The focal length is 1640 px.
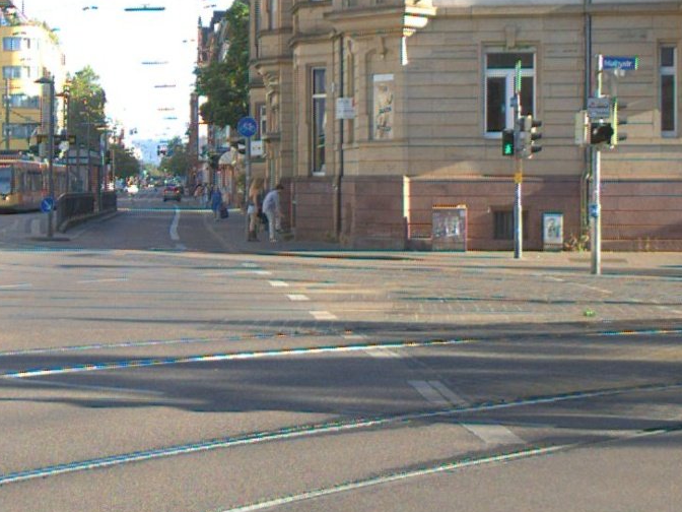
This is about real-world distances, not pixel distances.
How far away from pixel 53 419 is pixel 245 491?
2.65 meters

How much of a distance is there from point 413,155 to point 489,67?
8.84ft

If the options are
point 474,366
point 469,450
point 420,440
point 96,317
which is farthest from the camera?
point 96,317

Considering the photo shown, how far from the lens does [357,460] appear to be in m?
9.09

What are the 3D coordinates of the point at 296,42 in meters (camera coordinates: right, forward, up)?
(-1.24, 46.70, 5.79)

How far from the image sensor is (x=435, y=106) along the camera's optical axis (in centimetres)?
3956

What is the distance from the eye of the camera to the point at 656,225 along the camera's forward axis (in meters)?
39.3

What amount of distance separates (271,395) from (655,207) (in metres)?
28.6

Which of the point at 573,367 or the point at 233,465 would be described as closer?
the point at 233,465

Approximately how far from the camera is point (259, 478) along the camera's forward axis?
8.56m

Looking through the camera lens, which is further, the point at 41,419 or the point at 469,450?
the point at 41,419

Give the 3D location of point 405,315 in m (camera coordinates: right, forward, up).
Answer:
(0.73, 19.10, -0.65)

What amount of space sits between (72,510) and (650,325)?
1138 centimetres

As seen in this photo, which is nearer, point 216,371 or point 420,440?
point 420,440

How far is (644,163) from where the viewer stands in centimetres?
3934

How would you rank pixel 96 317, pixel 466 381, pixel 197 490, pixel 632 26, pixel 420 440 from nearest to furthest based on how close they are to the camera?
pixel 197 490, pixel 420 440, pixel 466 381, pixel 96 317, pixel 632 26

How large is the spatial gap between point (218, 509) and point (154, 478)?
80 centimetres

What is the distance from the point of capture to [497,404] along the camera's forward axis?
38.7 ft

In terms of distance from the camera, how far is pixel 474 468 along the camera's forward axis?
9.05 meters

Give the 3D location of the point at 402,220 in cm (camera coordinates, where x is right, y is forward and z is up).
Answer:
(145, 3959, 79)

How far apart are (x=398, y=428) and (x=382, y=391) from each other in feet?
5.50

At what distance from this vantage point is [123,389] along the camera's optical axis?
1190 cm

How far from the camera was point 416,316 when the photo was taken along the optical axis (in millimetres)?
19072
